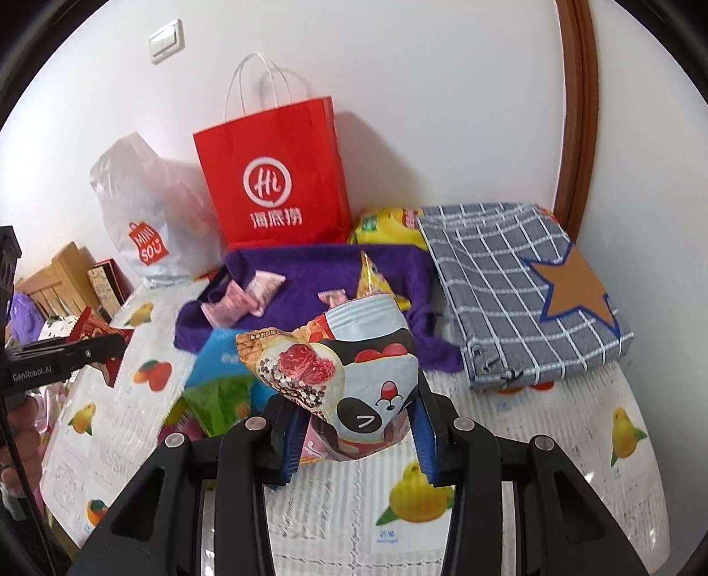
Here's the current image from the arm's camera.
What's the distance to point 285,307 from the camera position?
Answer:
39.3 centimeters
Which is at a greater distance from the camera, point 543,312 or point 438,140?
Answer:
Point 438,140
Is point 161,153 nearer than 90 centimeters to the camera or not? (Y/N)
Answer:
Y
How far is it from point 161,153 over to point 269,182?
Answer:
33.9 centimeters
